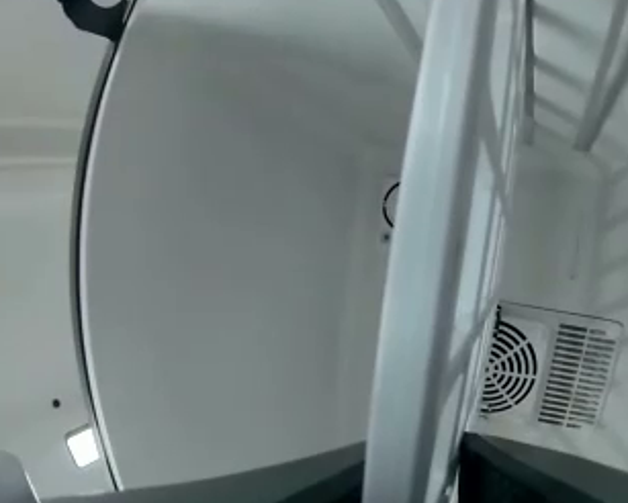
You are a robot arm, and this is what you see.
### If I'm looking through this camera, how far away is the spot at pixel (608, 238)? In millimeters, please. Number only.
157

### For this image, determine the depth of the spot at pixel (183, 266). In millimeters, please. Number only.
181

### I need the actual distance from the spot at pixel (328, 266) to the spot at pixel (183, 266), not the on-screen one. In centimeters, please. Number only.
12.5

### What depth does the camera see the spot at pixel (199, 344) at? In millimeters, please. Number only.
192

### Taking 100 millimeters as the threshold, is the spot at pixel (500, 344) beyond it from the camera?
Yes.

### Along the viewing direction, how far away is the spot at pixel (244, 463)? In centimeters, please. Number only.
21.8

